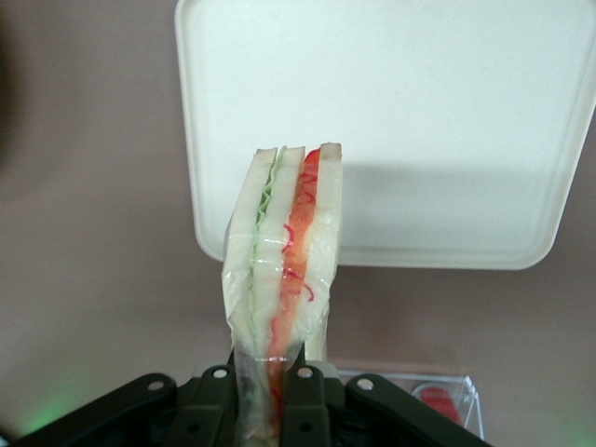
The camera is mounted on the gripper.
depth of the sandwich at <285, 271>
I need it in centimeters. Number only. Answer: 13.5
For the surface at <494, 268> and the surface at <359, 40>, how much farther from the camera is the first? I need it in centimeters. Number only. Answer: 8.0
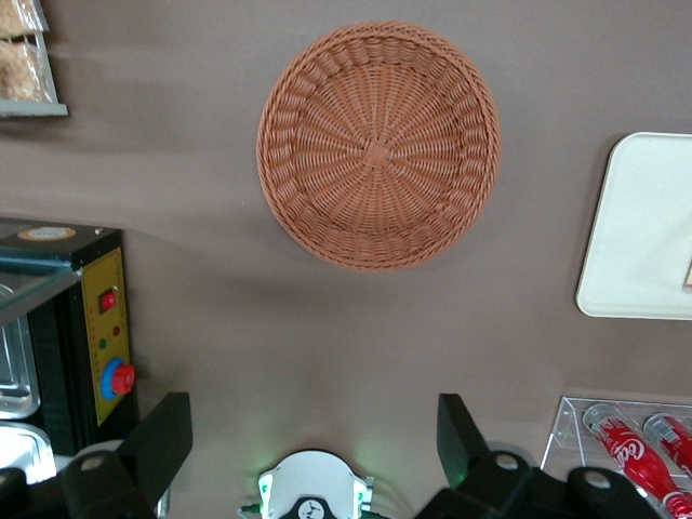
depth of the basket at <380, 143>
I need it in centimeters. Number only. Answer: 54.1
